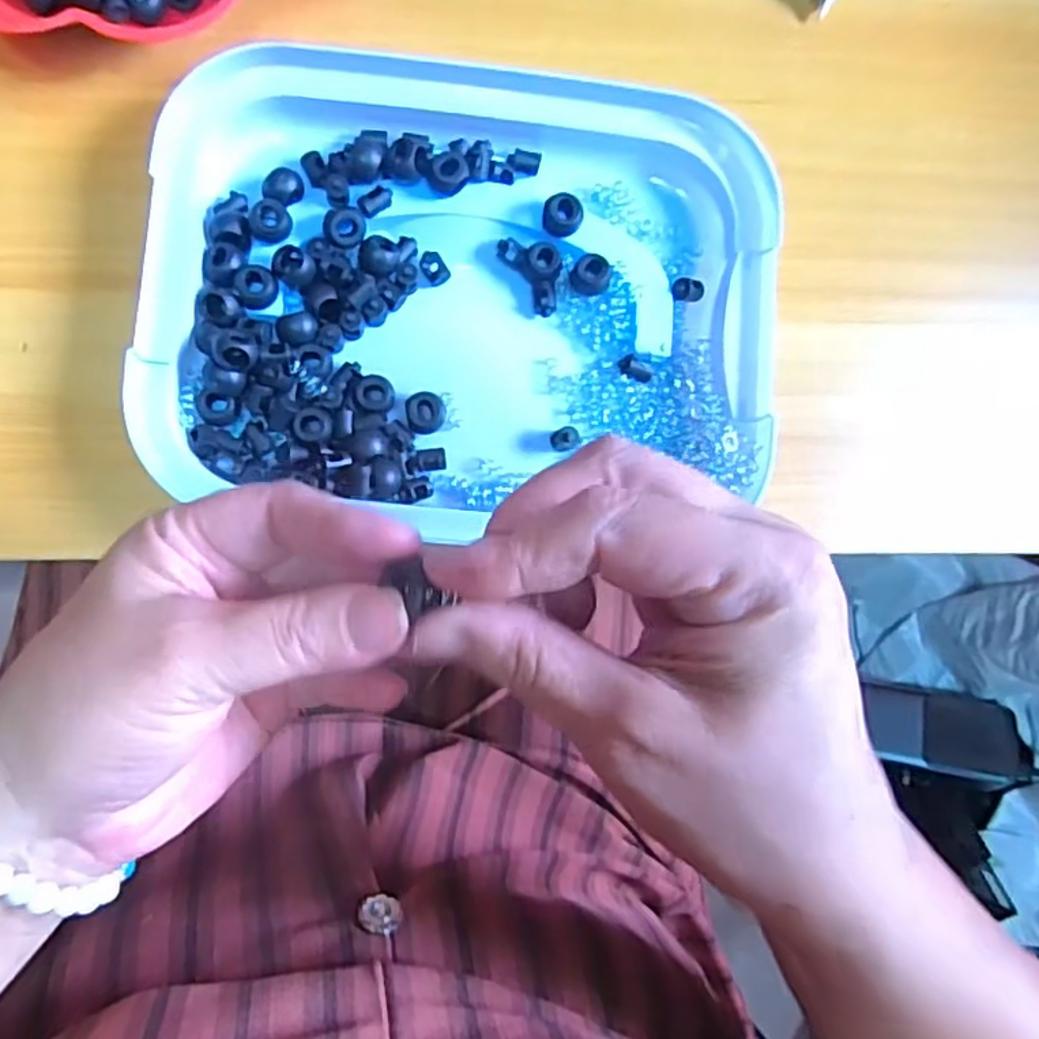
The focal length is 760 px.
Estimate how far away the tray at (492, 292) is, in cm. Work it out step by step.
Edges: (137, 292), (777, 292)
True span ≈ 27.7 cm
Apparent span = 777 − 137 = 640 px
Distance = focal length × true span / apparent span = 760 × 27.7 / 640 = 32.9 cm
